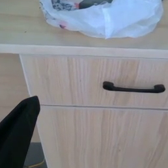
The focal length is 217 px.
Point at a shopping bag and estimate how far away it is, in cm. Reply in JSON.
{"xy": [113, 16], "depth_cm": 35.5}
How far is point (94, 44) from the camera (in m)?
0.40
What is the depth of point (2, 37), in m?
0.41
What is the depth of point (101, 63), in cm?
42.1
